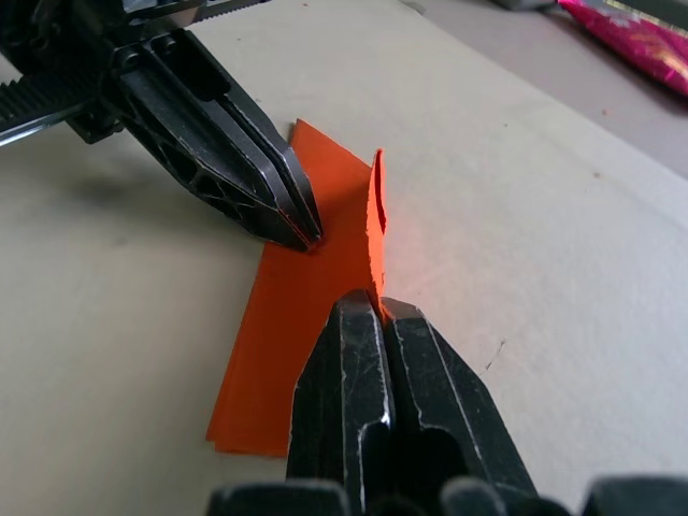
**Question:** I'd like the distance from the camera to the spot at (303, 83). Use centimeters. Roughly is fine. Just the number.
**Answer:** 22

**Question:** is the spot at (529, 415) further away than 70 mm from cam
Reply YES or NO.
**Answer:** YES

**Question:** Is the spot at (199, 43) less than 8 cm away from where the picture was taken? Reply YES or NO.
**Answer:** NO

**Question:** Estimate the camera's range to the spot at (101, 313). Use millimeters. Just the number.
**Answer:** 123

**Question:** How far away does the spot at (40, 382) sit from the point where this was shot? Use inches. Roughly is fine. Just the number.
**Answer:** 4

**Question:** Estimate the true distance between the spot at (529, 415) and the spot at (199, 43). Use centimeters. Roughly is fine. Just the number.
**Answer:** 15

